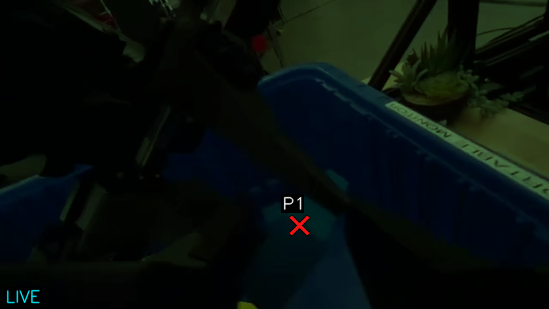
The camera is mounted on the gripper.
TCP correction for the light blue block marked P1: 2 millimetres to the left, then 2 millimetres down
